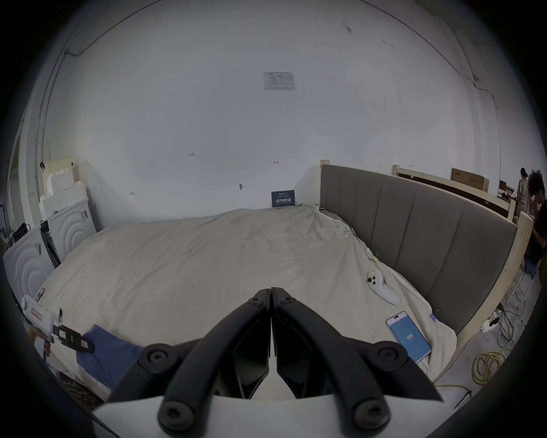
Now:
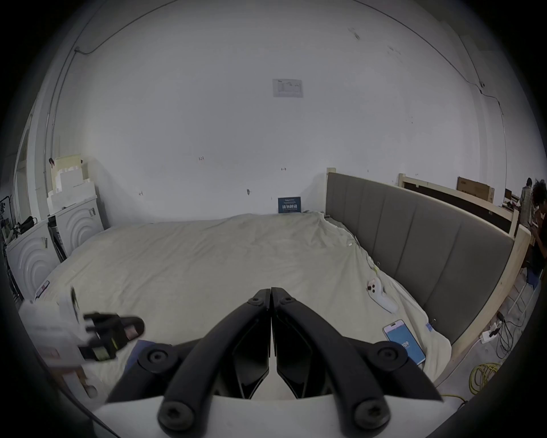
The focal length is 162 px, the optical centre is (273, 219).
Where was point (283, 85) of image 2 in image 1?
[274, 77]
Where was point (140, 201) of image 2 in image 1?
[131, 200]
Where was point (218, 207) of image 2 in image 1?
[211, 203]
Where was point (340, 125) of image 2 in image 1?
[332, 117]
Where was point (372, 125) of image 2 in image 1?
[365, 116]
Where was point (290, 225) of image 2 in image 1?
[285, 219]
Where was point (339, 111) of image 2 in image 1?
[331, 103]
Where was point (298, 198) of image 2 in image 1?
[292, 192]
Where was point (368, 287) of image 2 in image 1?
[368, 279]
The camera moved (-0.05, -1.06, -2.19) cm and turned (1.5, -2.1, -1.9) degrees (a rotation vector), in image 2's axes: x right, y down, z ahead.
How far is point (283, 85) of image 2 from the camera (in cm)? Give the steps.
Same point in image 1: (274, 77)
Lens distortion: too large to triangulate
Depth ≈ 92.9 cm
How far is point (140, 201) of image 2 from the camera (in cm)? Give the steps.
Same point in image 1: (131, 200)
Lens distortion: too large to triangulate
Depth ≈ 112.2 cm
